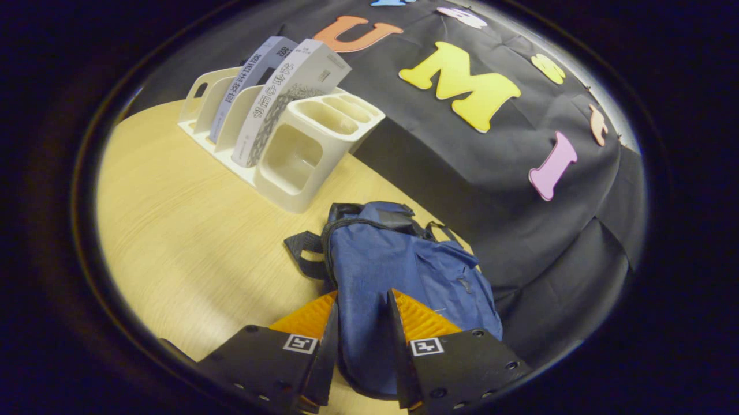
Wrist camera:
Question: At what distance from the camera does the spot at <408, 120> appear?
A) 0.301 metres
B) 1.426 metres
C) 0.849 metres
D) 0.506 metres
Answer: D) 0.506 metres

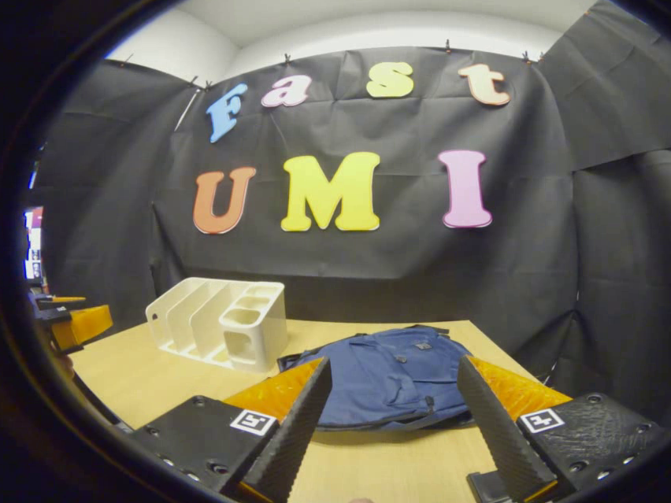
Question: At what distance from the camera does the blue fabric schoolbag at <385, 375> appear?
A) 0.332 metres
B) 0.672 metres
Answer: A) 0.332 metres

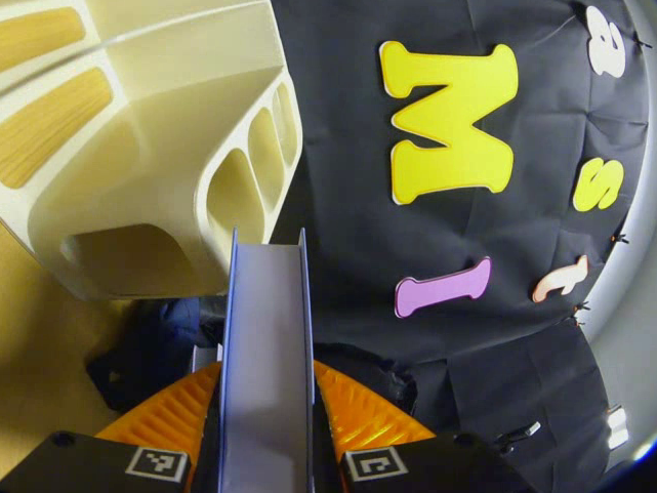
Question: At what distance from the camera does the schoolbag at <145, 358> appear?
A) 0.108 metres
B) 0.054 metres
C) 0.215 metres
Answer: C) 0.215 metres

